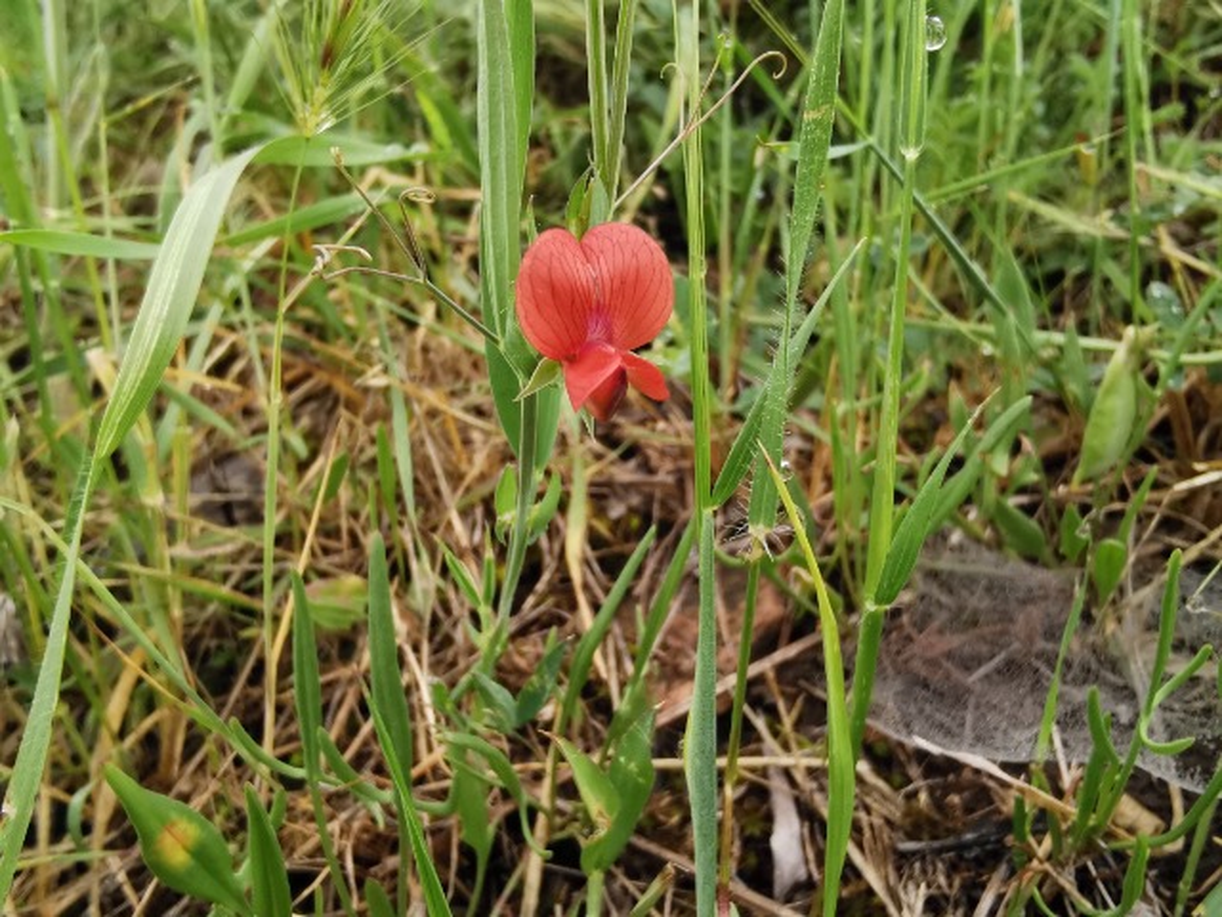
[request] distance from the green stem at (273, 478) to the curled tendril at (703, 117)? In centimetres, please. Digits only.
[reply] 8.0
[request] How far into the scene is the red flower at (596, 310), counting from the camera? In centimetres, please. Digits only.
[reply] 21.9
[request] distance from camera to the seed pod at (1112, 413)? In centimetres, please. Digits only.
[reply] 28.8
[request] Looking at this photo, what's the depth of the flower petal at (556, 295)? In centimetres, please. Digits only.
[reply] 21.2
